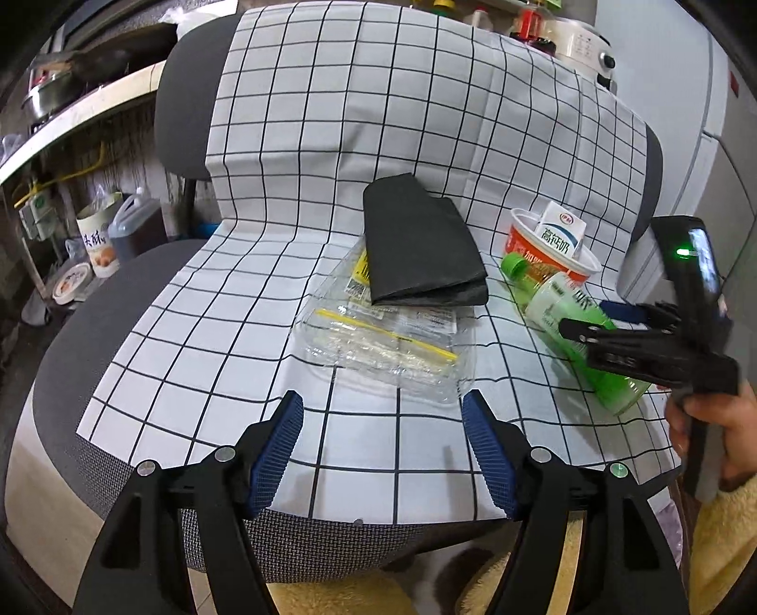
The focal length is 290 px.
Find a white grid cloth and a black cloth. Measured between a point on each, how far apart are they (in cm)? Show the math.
White grid cloth: at (335, 97), depth ≈ 25.9 cm
Black cloth: at (424, 259), depth ≈ 24.8 cm
Difference across the image ≈ 22.4 cm
Depth difference = 25.9 - 24.8 = 1.1 cm
Total distance = √(difference across the image² + depth difference²) = √(22.4² + 1.1²) = 22.4 cm
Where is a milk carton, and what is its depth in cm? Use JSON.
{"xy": [561, 229], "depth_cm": 33.3}
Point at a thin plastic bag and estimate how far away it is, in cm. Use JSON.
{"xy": [421, 351], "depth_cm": 22.0}
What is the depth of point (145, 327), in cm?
21.4
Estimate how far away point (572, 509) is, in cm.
5.7
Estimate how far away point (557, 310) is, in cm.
24.0
